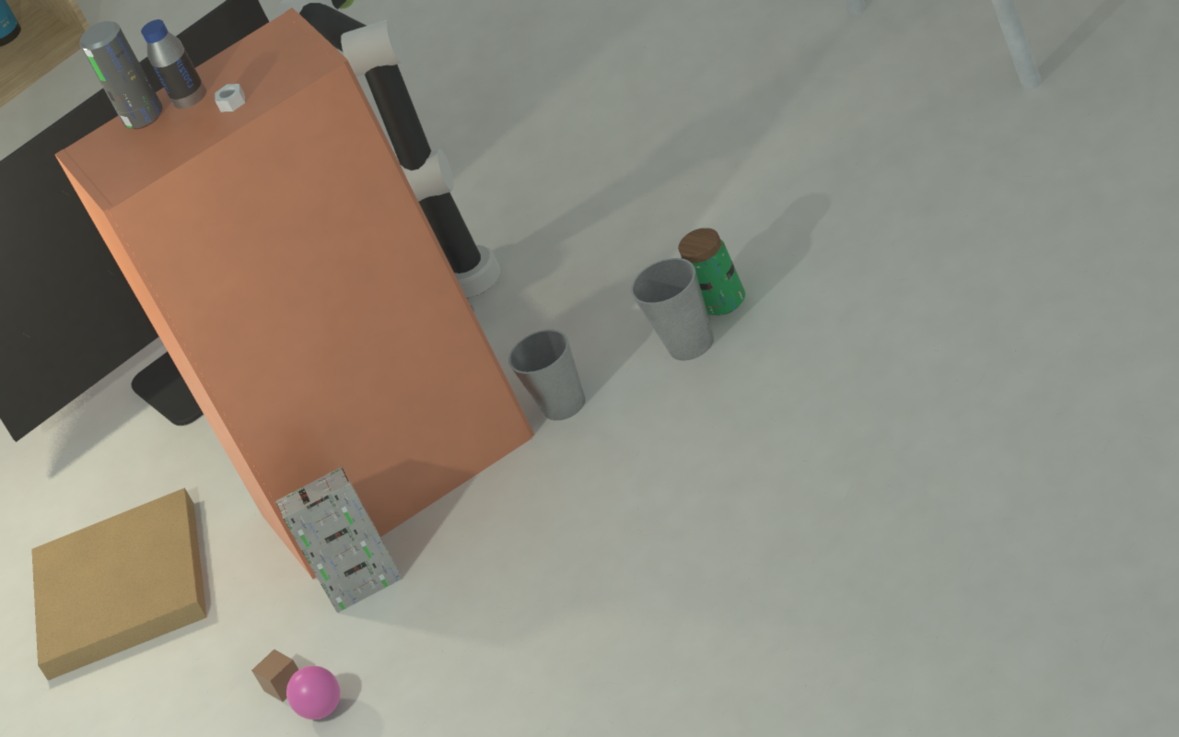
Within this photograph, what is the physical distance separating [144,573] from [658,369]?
0.73m

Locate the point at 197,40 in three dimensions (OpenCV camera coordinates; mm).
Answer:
(-535, -447, 4902)

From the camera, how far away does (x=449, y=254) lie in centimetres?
499.0

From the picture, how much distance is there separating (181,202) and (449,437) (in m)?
0.54

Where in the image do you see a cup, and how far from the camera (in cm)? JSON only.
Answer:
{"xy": [549, 373], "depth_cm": 467.9}

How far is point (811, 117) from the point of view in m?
5.05

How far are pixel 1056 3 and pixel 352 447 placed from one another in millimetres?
1220

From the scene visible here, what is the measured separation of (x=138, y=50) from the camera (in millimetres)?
5854

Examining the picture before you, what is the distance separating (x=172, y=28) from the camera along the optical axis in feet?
19.25

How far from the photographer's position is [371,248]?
448.9 centimetres

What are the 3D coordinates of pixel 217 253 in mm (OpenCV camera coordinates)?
(-455, -140, 4391)

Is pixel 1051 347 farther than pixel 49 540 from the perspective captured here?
No

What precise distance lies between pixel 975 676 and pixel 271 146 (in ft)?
3.49

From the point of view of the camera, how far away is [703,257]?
4.72 metres

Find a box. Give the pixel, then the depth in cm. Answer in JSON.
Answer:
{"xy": [117, 584], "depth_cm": 476.8}

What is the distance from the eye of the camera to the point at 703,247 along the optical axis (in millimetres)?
4725

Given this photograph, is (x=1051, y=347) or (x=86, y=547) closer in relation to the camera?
(x=1051, y=347)

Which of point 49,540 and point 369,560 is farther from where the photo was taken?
point 49,540

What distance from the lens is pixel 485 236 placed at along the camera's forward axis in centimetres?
511.7
